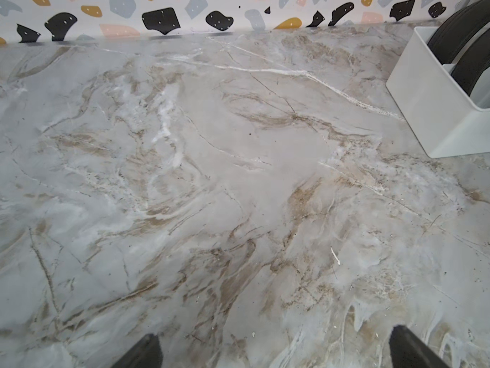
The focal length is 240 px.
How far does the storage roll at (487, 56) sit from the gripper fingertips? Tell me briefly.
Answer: 14.0 inches away.
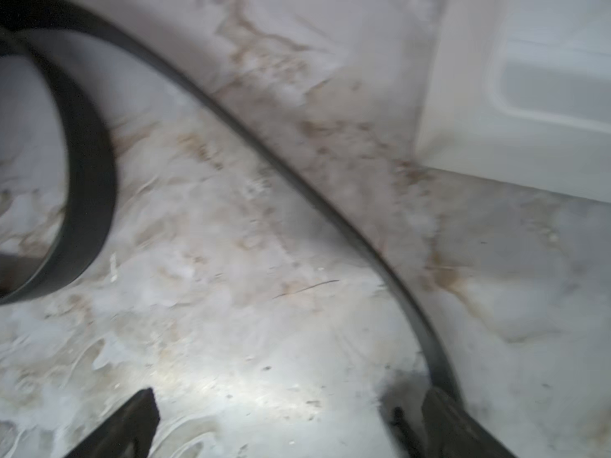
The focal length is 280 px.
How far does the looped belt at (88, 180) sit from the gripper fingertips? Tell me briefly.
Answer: 6.3 inches away.
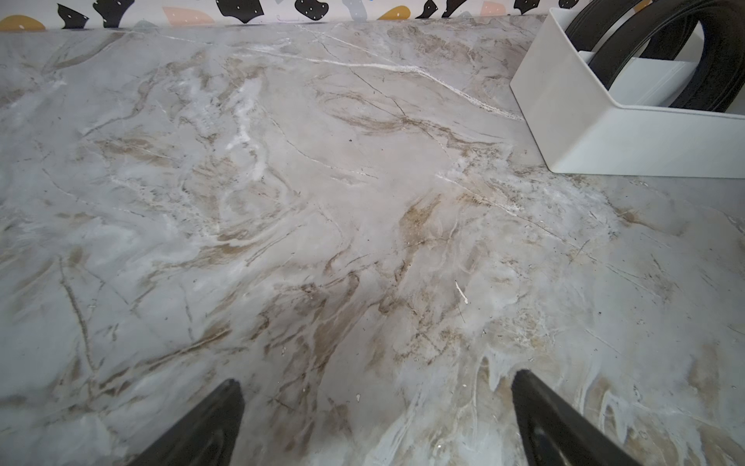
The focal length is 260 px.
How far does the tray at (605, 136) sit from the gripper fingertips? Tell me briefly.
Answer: 12.3 inches away.
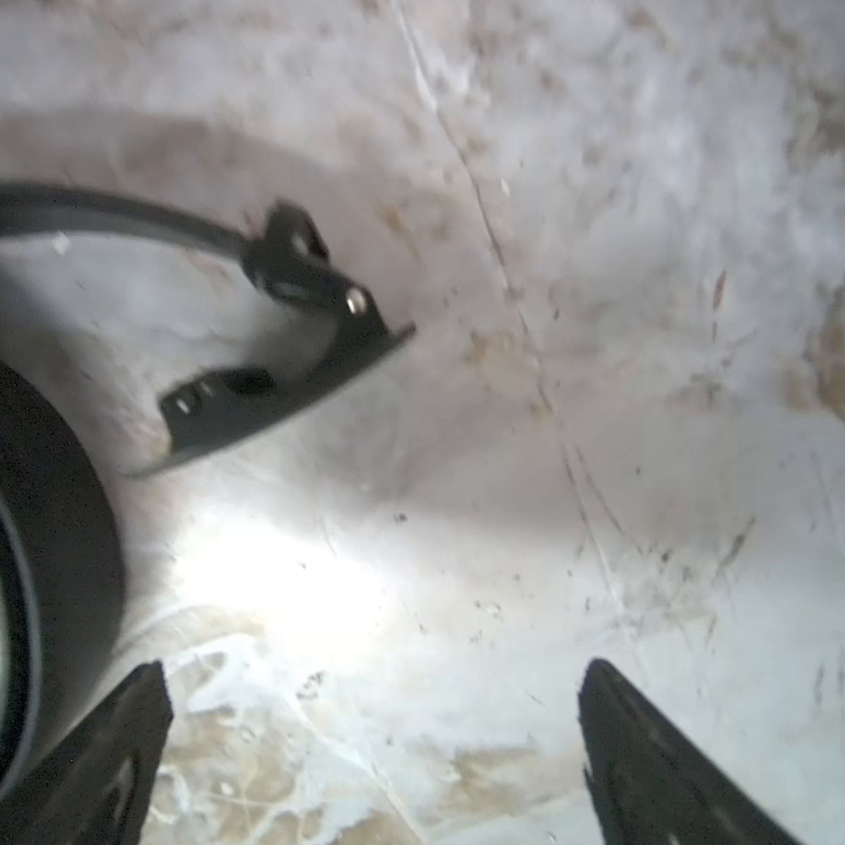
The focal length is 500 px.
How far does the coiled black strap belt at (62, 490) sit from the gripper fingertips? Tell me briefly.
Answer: 3.6 inches away.
